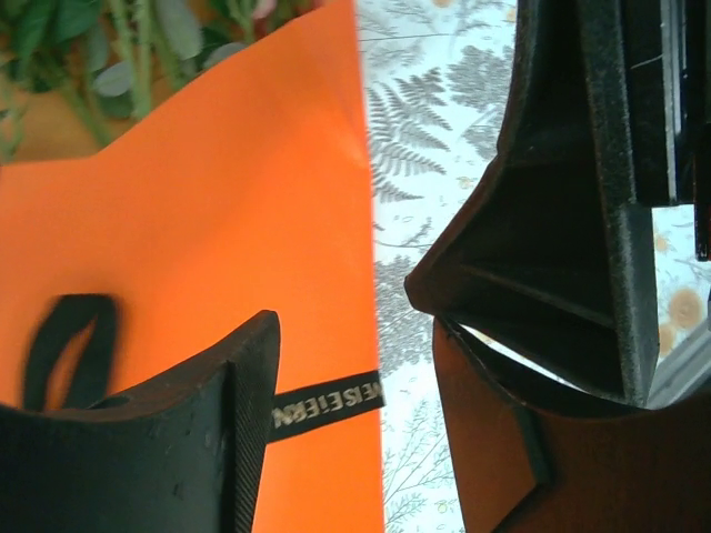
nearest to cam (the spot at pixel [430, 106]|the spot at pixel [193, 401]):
The spot at pixel [193, 401].
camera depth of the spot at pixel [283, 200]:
28.2 cm.
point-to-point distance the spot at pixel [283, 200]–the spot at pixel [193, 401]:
21.7 cm.
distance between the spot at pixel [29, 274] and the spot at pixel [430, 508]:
32.2 cm.
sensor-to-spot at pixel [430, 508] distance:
34.0 cm.
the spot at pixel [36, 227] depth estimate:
24.6 cm.
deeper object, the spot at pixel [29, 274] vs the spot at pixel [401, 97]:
The spot at pixel [401, 97].
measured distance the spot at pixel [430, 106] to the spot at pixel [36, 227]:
29.1 cm.
